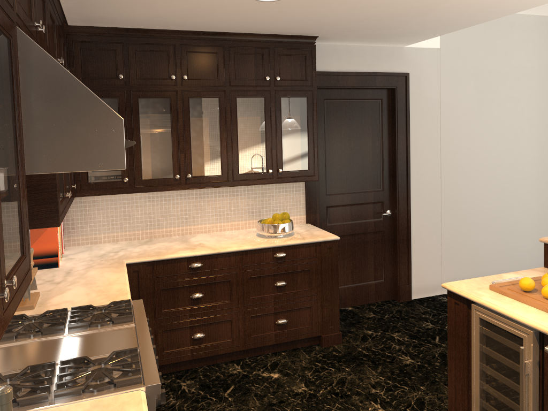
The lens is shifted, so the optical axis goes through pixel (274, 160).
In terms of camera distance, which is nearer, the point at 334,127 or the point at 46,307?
the point at 46,307

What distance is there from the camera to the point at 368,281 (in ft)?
15.8

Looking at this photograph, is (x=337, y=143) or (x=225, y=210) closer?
(x=225, y=210)

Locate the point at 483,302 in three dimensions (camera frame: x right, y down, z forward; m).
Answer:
(1.05, 0.71, 2.37)

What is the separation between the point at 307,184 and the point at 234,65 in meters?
1.32

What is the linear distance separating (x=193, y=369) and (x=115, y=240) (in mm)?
1200

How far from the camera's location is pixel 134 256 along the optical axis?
3434mm

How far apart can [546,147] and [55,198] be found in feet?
17.1

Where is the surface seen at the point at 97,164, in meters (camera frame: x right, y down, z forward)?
(-0.57, 0.01, 1.53)

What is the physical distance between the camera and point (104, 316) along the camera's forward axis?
2.27 m

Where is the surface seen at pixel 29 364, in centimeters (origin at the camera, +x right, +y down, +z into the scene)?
(-95, 79, 183)

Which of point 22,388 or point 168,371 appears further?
point 168,371

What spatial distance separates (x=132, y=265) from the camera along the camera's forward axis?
3.36 m

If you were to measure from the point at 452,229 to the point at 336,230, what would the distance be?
134 cm

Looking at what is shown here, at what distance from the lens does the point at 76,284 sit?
2.80 meters

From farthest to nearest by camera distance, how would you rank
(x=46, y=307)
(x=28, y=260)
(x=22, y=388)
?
(x=46, y=307) → (x=22, y=388) → (x=28, y=260)

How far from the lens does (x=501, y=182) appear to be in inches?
206

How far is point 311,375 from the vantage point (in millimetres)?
3446

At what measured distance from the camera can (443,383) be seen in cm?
328

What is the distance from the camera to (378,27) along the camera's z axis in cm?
379

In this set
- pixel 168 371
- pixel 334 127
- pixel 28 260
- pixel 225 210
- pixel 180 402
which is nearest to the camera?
pixel 28 260

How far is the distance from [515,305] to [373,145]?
263 centimetres

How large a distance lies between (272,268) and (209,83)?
1.56 m
